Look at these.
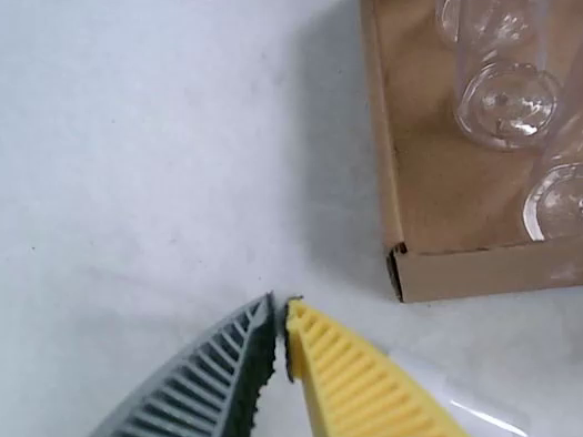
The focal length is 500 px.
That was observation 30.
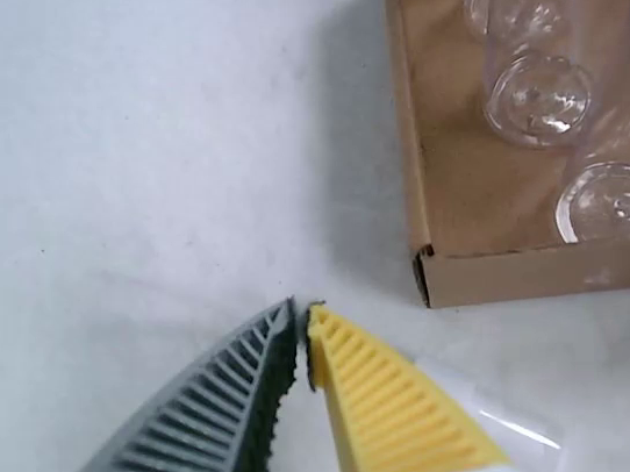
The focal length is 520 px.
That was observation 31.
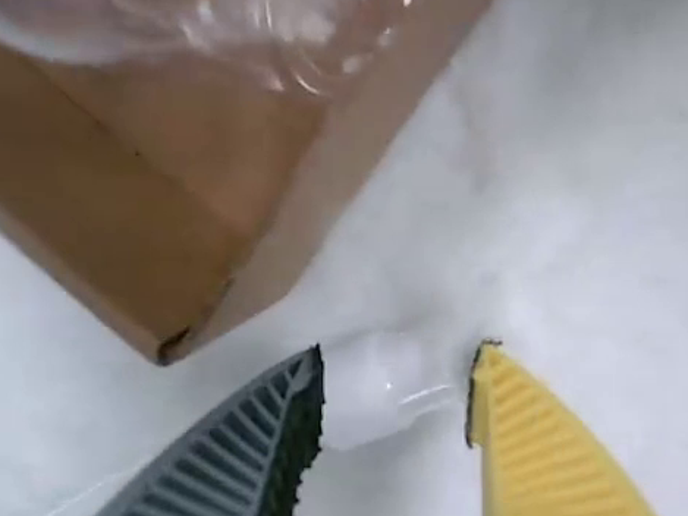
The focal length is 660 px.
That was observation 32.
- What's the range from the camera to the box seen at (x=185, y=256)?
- Estimated at 14.5 centimetres.
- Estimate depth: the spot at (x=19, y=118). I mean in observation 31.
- 25.1 centimetres or so.
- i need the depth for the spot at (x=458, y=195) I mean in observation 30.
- 17.6 centimetres, roughly.
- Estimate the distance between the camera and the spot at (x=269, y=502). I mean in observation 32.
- About 9.3 centimetres.
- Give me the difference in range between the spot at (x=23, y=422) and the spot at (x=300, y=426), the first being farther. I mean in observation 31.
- It's 2.5 centimetres farther away.
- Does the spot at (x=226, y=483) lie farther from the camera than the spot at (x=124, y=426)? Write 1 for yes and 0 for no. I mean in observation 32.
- 0
